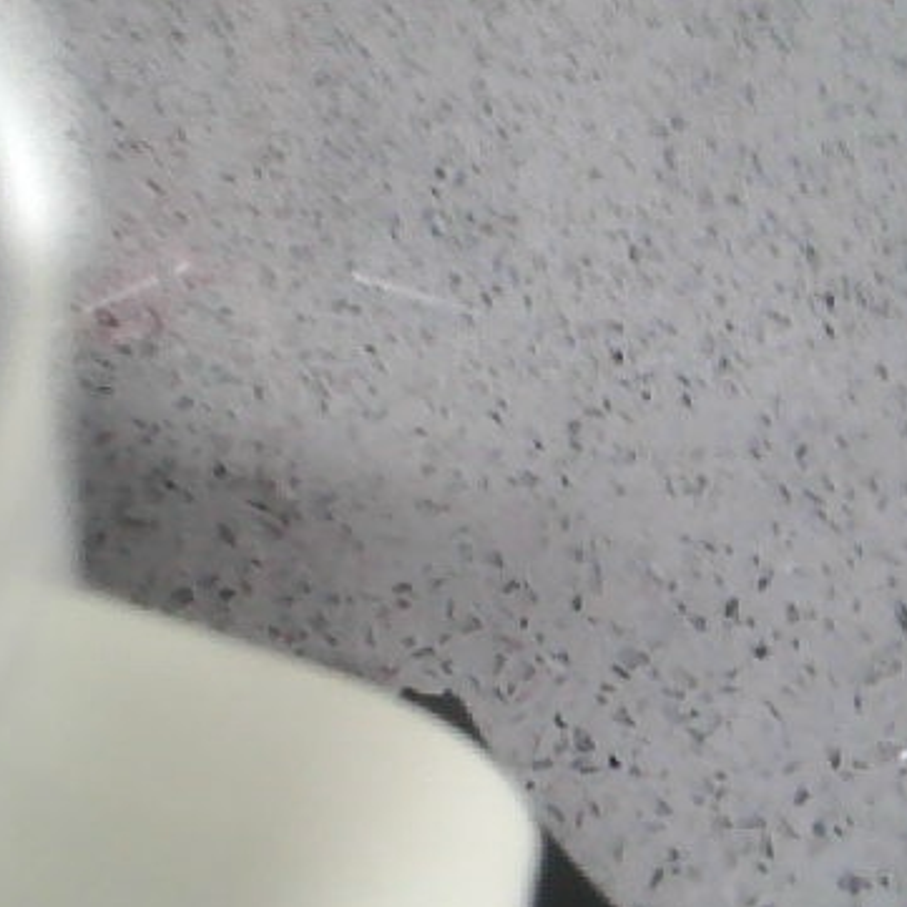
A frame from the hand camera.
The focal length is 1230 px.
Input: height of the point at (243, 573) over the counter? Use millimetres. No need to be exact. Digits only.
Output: 0
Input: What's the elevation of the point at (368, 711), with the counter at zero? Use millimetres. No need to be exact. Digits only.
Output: 80
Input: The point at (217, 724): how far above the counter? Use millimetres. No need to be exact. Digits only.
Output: 81
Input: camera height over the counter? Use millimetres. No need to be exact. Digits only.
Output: 137
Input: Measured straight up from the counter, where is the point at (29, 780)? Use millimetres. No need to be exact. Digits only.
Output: 81
